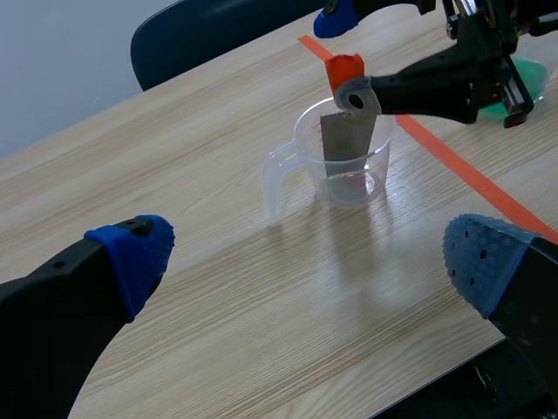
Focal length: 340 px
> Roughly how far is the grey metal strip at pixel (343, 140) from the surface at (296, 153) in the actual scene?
About 0.046 meters
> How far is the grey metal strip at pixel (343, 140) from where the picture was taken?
About 0.291 meters
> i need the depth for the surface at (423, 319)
About 0.281 meters
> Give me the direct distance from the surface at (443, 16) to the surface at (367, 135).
About 0.389 meters
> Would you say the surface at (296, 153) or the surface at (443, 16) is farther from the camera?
The surface at (443, 16)
